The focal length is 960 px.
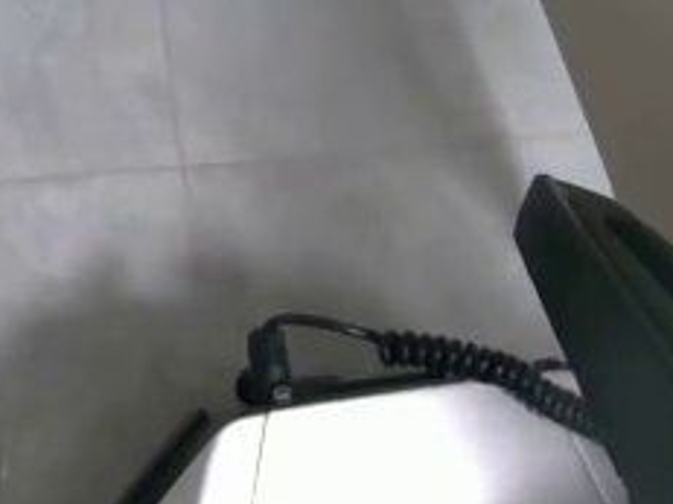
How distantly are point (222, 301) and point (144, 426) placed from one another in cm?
12.4

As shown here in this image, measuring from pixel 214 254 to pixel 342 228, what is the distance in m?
0.116

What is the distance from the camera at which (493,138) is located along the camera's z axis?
915 mm

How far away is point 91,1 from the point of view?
804mm

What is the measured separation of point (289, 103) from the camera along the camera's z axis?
85.2 cm

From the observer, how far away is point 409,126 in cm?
88.7

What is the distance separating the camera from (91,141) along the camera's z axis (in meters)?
0.785

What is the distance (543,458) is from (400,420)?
9.0cm

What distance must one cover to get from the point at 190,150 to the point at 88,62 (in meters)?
0.116

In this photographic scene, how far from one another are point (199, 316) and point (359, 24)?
30.5 cm

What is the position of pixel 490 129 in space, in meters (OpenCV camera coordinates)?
(0.131, -0.110, 0.915)

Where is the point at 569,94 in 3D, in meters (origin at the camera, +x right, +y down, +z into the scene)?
(0.203, -0.143, 0.947)

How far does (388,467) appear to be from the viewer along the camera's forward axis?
0.570 m

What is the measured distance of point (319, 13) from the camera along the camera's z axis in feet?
2.875

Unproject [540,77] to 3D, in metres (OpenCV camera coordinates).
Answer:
(0.177, -0.159, 0.940)

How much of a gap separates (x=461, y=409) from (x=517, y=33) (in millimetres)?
466

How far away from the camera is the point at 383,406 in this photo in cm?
57.3

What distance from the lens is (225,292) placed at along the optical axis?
805 millimetres
